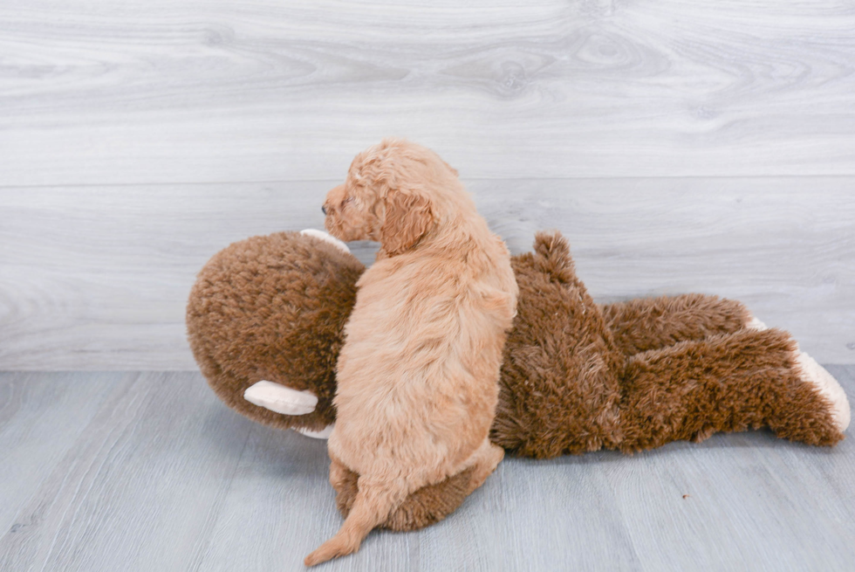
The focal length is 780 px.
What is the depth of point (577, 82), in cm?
75.5
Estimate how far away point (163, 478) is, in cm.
72.3
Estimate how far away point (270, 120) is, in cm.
77.4
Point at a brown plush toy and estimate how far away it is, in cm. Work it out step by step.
Position in the image: (543, 367)
Opposite edges: (187, 320), (841, 393)
Size in pixels = √((841 - 187)² + (393 - 320)²) = 658 px
True size ≈ 60.8 cm
Distance from the camera = focal length × true size / size in pixels = 780 × 60.8 / 658 = 72.1 cm
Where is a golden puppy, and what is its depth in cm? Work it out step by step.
Position in the image: (413, 334)
Opposite edges: (354, 551), (427, 149)
Size in pixels = √((427 - 354)² + (551 - 149)²) = 409 px
True size ≈ 32.6 cm
Distance from the camera = focal length × true size / size in pixels = 780 × 32.6 / 409 = 62.2 cm
